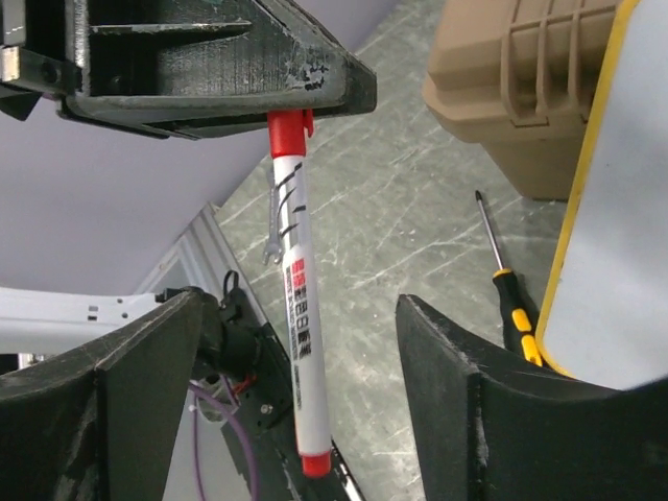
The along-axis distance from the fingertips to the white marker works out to 0.9cm.
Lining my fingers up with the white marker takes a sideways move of 0.2cm left.
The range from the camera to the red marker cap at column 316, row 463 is 13.8cm.
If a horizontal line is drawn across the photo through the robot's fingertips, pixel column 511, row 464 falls below it.
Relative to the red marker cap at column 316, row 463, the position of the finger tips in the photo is higher.
